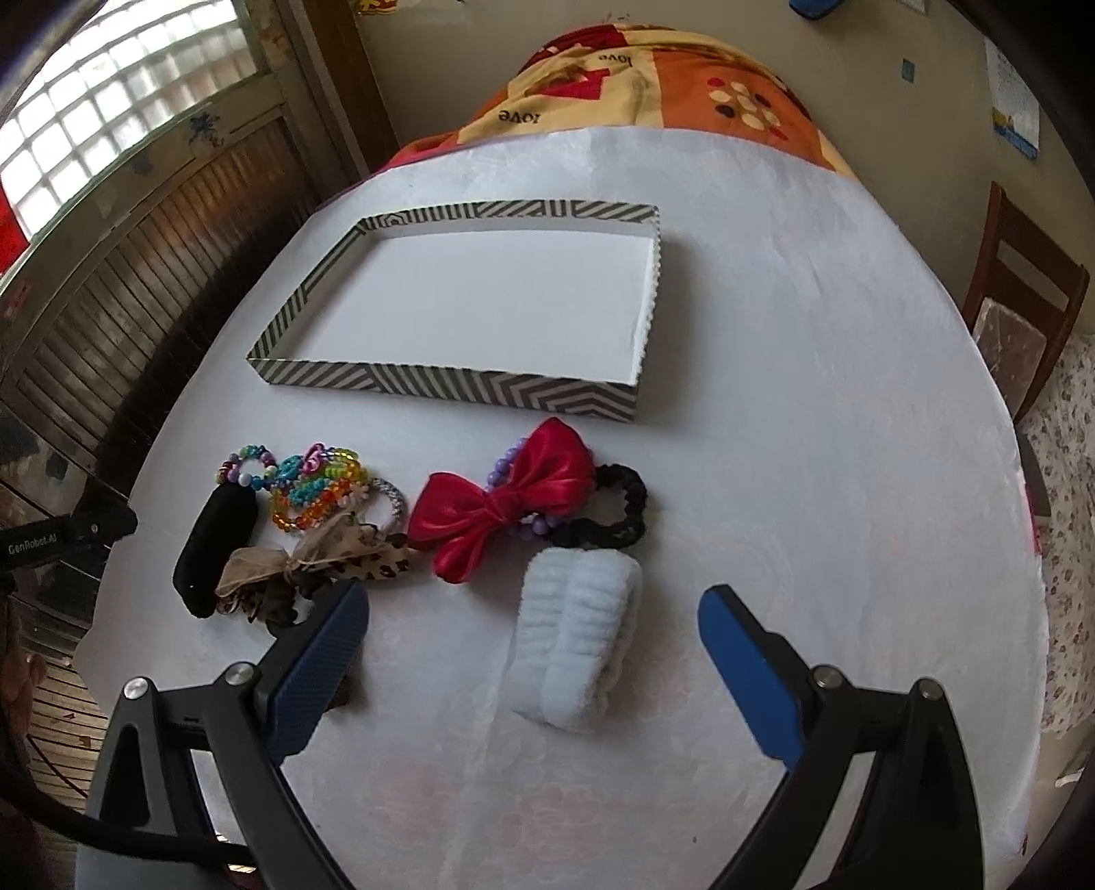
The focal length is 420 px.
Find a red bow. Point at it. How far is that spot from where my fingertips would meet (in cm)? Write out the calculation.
Where the fingertips would meet: pixel (532, 583), depth ≈ 12.9 cm
Red bow: pixel (553, 477), depth ≈ 20.7 cm
Forward = object depth - fingertip depth = 20.7 - 12.9 = 7.8 cm
Right of the fingertips ≈ 1.1 cm
Down from the fingertips ≈ -3.2 cm
Straight-line distance = √(forward² + right² + down²) = √(7.8² + 1.1² + (-3.2)²) = 8.5 cm
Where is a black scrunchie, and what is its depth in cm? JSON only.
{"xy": [580, 532], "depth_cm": 19.3}
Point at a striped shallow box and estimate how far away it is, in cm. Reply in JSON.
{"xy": [488, 387], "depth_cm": 25.5}
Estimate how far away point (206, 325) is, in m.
0.465
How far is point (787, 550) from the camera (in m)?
0.197
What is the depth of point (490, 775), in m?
0.166
